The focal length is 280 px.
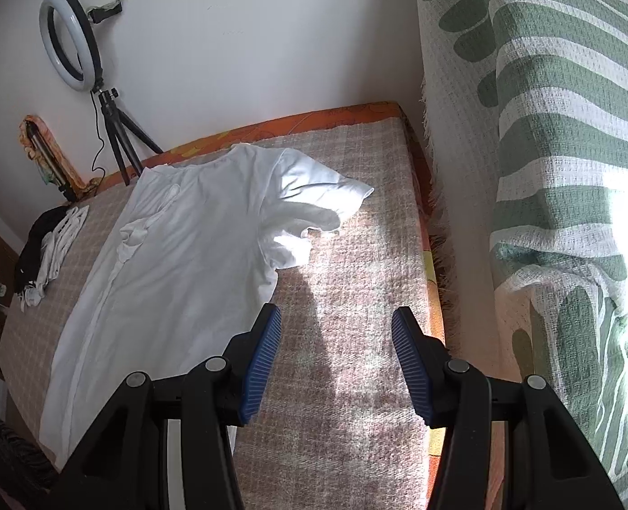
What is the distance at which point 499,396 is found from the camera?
6.3 cm

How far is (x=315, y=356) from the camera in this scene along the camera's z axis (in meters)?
0.199

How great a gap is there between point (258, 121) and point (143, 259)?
0.315m

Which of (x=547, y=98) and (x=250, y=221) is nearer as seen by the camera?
(x=547, y=98)

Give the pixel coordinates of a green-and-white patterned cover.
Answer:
(580, 182)

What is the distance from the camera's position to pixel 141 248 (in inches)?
12.92

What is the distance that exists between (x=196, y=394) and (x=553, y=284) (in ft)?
0.636

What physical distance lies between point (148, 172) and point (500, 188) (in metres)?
0.534

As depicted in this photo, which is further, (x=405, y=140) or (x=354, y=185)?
(x=405, y=140)

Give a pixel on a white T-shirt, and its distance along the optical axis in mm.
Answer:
(183, 245), 304 mm

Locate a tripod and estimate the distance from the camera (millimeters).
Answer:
[113, 119], 376 millimeters

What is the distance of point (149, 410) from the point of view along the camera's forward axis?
2.38 inches

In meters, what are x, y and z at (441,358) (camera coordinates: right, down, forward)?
(0.042, 0.036, 0.082)

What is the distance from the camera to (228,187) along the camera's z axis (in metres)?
0.344

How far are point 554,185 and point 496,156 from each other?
3.98 inches

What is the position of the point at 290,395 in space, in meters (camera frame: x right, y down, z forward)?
(-0.019, 0.104, 0.186)

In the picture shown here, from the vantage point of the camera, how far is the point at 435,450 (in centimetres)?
13.3

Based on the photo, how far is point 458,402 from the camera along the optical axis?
0.210 feet

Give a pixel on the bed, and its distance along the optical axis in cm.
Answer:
(355, 340), 19.7 cm

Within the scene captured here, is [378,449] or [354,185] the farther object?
[354,185]

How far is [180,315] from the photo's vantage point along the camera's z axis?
24.4 centimetres
